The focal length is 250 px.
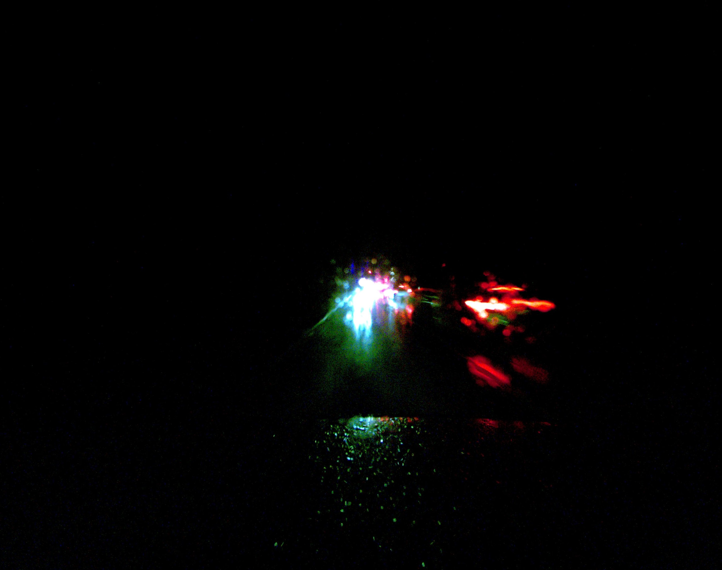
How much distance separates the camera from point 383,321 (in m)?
10.8

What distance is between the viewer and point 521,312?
5665 millimetres

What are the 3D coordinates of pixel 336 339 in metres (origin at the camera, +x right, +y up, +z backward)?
(-0.79, -1.61, -7.86)

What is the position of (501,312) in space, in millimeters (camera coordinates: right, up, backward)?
(3340, -601, -6073)

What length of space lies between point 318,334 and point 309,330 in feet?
1.22

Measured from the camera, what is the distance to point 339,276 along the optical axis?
55.8 m

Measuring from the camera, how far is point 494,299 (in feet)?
19.8

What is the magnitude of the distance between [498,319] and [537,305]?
931 millimetres

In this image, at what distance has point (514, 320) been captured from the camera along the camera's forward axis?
231 inches

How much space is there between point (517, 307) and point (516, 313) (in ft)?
0.72

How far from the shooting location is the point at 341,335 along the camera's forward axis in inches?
331

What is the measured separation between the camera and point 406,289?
22.6m

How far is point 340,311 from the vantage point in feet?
52.8

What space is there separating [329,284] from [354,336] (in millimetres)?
30624

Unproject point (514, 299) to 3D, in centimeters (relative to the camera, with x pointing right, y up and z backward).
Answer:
(361, -29, -601)

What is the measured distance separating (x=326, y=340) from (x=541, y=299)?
563 centimetres

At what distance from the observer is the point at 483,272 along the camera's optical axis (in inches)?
2131
